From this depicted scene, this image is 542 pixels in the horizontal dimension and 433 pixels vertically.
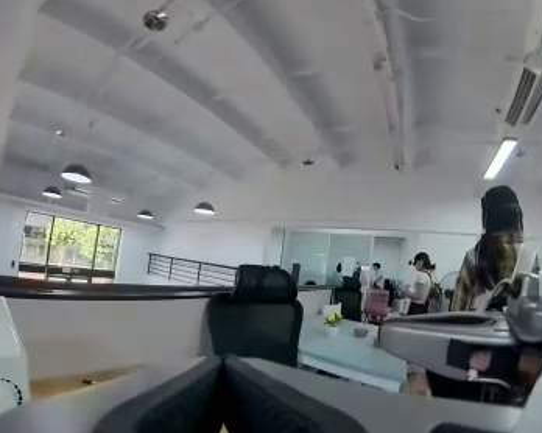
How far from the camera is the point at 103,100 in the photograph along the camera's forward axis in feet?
10.067

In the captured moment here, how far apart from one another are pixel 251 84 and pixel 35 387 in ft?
12.277

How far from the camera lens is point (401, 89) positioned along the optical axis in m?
2.618

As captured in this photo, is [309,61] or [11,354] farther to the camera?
[309,61]

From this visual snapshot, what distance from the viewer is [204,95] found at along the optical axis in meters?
3.365

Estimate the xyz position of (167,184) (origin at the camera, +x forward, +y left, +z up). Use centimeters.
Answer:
(567.8, 265.2, 88.4)

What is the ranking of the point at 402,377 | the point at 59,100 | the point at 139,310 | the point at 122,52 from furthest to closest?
the point at 59,100 → the point at 122,52 → the point at 402,377 → the point at 139,310

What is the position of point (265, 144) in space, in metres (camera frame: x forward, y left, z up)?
(4.629, 0.082, 1.436)

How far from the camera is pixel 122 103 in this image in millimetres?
3214

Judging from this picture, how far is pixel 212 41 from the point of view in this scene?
243.7 cm

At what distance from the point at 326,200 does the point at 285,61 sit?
2.824 metres

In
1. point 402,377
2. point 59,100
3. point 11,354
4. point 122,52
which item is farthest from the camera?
point 59,100

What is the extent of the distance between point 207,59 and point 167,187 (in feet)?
12.195

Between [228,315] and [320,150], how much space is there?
434.5 cm

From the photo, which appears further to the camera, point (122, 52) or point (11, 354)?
point (122, 52)

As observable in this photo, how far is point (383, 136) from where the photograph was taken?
3977 millimetres

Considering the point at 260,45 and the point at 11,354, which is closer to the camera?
the point at 11,354

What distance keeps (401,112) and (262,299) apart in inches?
126.73

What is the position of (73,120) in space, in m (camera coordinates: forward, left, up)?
(3.193, 3.444, 1.885)

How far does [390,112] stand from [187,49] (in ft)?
9.114

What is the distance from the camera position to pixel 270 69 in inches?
103.10

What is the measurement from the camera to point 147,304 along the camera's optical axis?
2.127 ft

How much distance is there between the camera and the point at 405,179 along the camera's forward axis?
4416 mm
